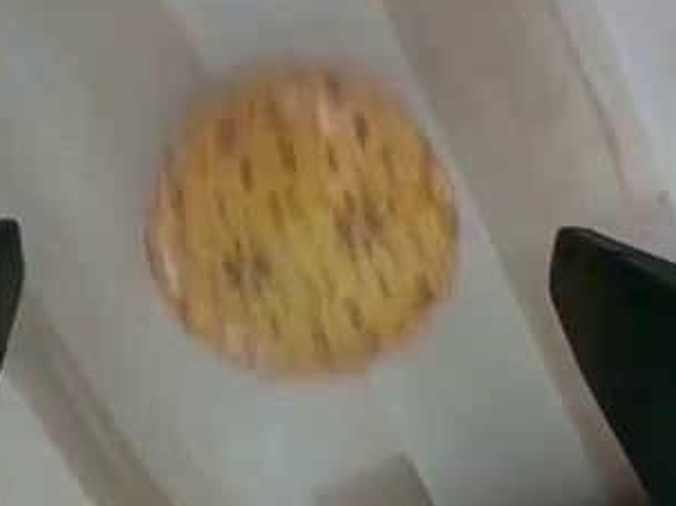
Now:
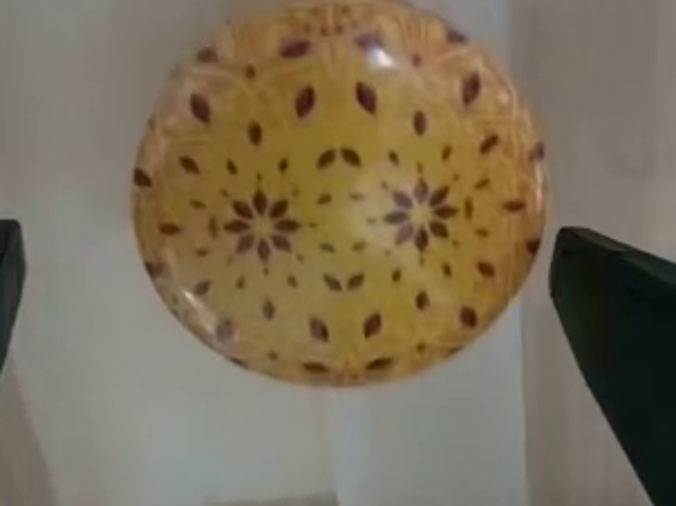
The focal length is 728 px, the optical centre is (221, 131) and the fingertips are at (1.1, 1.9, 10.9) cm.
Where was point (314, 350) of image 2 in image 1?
[322, 353]
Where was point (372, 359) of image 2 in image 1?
[368, 346]
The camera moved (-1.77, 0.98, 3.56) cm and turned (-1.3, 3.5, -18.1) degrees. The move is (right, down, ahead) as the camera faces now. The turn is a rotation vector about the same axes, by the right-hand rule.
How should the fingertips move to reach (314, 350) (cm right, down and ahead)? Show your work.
In image 1: (322, 353)
Lens distortion: small
With the camera's turn undone = (322, 353) rotated by (1.3, -3.5, 18.1) degrees = (207, 348)
Parallax in x = 207 − 314 = -107 px
Pixels from centre = 207 − 221 = -14 px
Depth = (focal length × move right − pixels from centre × move ahead) ÷ parallax = (728 × (-1.77) − (-14) × 3.56) ÷ (-107) = (-1288.56 − (-49.84)) ÷ (-107) = -1238.72 ÷ (-107) = 11.6 cm
Right of the camera = (x − centre x) × depth ÷ focal length = (314 − 221) × 11.6 ÷ 728 = 1.5 cm
Down from the camera = (y − centre y) × depth ÷ focal length = (350 − 131) × 11.6 ÷ 728 = 3.5 cm
Offset = (right, down, depth) − fingertips = (1.5, 3.5, 11.6) − (1.1, 1.9, 10.9) = (0.4, 1.6, 0.7) cm
Between the fingers? maybe
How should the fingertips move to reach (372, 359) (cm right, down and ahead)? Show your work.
In image 1: (368, 346)
Lens distortion: small
With the camera's turn undone = (368, 346) rotated by (1.3, -3.5, 18.1) degrees = (252, 354)
Parallax in x = 252 − 372 = -120 px
Pixels from centre = 252 − 221 = 31 px
Depth = (focal length × move right − pixels from centre × move ahead) ÷ parallax = (728 × (-1.77) − 31 × 3.56) ÷ (-120) = (-1288.56 − 110.36) ÷ (-120) = -1398.92 ÷ (-120) = 11.7 cm
Right of the camera = (x − centre x) × depth ÷ focal length = (372 − 221) × 11.7 ÷ 728 = 2.4 cm
Down from the camera = (y − centre y) × depth ÷ focal length = (359 − 131) × 11.7 ÷ 728 = 3.7 cm
Offset = (right, down, depth) − fingertips = (2.4, 3.7, 11.7) − (1.1, 1.9, 10.9) = (1.3, 1.8, 0.8) cm
Between the fingers? no
